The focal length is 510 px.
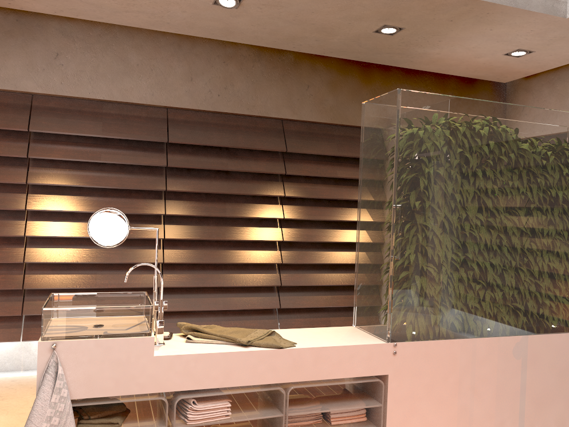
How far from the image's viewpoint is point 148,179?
13.0 feet

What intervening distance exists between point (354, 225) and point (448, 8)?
6.69ft

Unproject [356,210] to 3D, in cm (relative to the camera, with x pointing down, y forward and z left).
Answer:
(-3, 456, -64)

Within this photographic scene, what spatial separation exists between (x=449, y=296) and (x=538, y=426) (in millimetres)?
935

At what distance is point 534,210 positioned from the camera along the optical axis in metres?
2.67

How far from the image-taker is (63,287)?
147 inches

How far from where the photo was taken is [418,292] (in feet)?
8.04

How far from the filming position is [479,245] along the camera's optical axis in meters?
2.56

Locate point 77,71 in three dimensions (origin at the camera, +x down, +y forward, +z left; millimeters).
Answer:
(-1063, 3802, 1552)

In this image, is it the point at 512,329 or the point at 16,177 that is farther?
the point at 16,177

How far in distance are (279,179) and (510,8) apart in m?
2.12

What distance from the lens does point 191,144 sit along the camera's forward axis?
4.03 m

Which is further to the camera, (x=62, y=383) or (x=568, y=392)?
(x=568, y=392)

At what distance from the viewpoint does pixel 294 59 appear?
4.37 meters

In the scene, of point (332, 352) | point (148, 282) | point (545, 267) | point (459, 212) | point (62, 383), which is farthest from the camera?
point (148, 282)

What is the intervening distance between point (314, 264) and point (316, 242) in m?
0.19

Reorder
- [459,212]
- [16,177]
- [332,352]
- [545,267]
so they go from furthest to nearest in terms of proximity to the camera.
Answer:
1. [16,177]
2. [545,267]
3. [459,212]
4. [332,352]

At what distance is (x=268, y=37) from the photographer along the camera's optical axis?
3.80 metres

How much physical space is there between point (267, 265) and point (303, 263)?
12.0 inches

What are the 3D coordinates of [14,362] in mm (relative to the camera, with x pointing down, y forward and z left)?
(1114, 3792, 2018)

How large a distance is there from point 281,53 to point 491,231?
8.25 ft

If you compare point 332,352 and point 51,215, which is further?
point 51,215

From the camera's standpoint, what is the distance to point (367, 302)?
2.59 m
